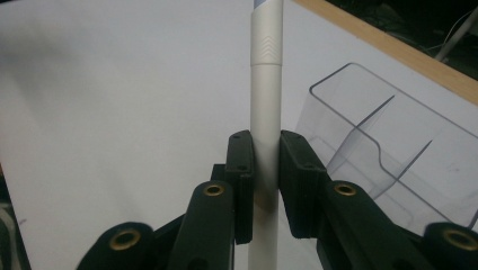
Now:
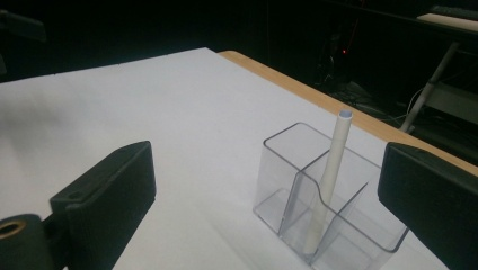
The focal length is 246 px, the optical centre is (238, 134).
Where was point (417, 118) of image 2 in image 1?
[454, 49]
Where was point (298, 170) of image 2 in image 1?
[353, 126]
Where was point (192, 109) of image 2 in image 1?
[210, 41]
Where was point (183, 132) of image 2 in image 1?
[202, 68]
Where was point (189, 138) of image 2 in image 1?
[210, 77]
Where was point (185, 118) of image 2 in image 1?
[203, 52]
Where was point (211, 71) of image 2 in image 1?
out of view
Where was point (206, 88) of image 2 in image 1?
[225, 13]
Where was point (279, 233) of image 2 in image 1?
hidden
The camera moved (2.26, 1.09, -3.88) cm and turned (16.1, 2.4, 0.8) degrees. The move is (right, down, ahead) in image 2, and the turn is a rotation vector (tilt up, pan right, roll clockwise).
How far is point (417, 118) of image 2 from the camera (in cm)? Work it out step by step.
Same point in image 1: (454, 49)
Lens distortion: small
Without the rotation = (454, 49) rotated by (-16.1, -2.4, -0.8) degrees = (425, 120)
Disparity in x = 425 - 417 = 8 px, too small to triangulate
Depth by eye ≈ 184.6 cm
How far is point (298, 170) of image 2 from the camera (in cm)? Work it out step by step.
Same point in image 1: (353, 126)
Lens distortion: small
Without the rotation = (353, 126) rotated by (-16.1, -2.4, -0.8) degrees = (344, 194)
Disparity in x = 344 - 298 = 46 px
Pixels from centre = 344 - 238 = 106 px
Depth = (focal length × move right - pixels from centre × move ahead) / disparity = (246 × 2.26 - 106 × (-3.88)) / 46 = (555.96 - (-411.28)) / 46 = 967.24 / 46 = 21.0 cm
